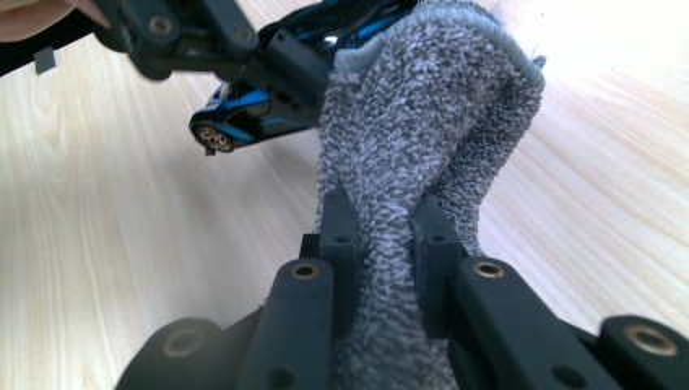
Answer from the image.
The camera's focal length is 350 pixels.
Find the depth of the spot at (475,327). Answer in a sentence.
It's 6.0 cm away.
the spot at (346,233) vs the spot at (98,197), which is further away
Answer in a sentence.
The spot at (98,197) is deeper.
Not the pixel distance, the real one: how far is the spot at (67,176) from the spot at (346,233)? Tell me briefly.
Roughly 30.8 cm.
which is deeper the spot at (109,134) or the spot at (23,233)
Answer in a sentence.
I'd go with the spot at (109,134).
Estimate how far from the lens the spot at (660,78) is. Tell me briefly.
Approximately 22.9 cm.
How far back from the lens is the spot at (67,176)? Answer in a sentence.
It's roughly 28.7 cm from the lens.
